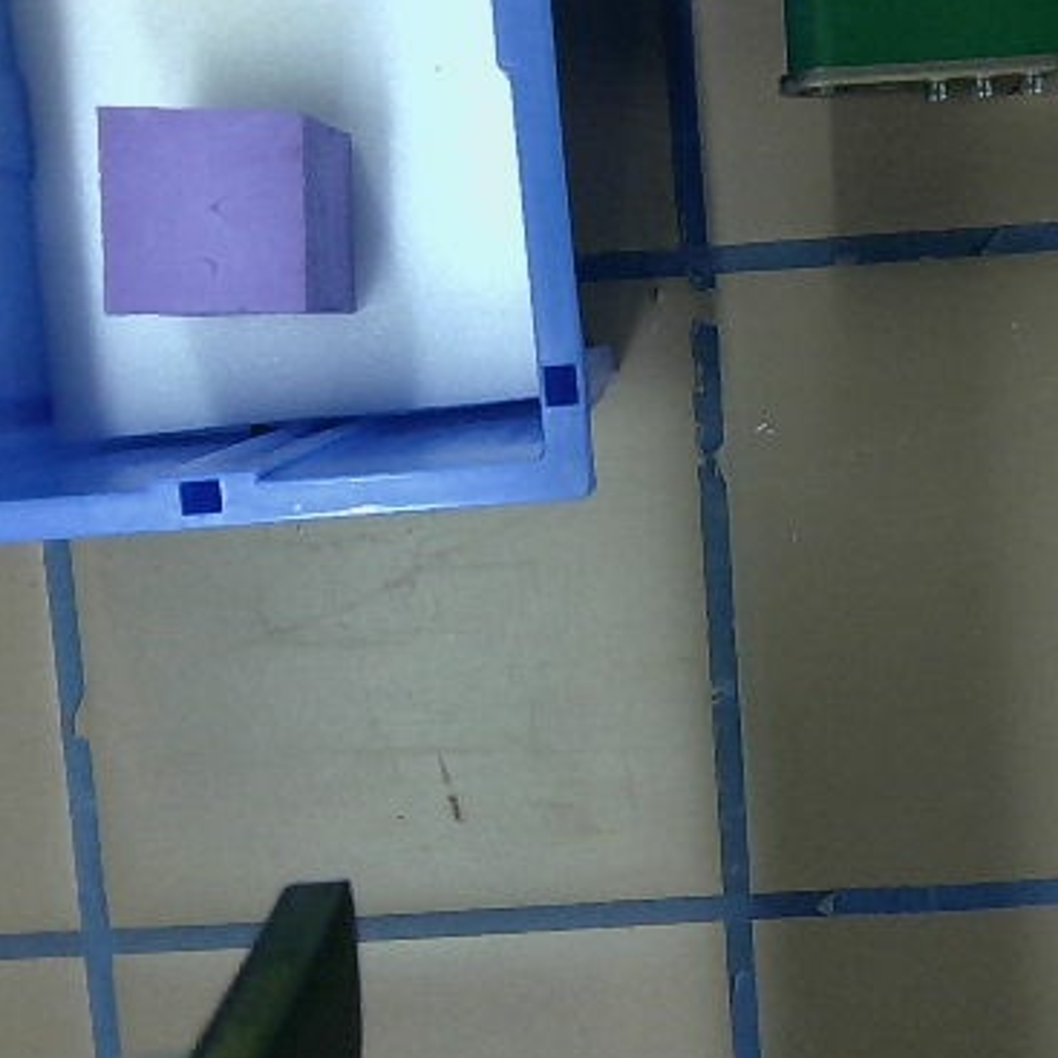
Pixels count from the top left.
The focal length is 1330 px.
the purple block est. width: 7.4 cm
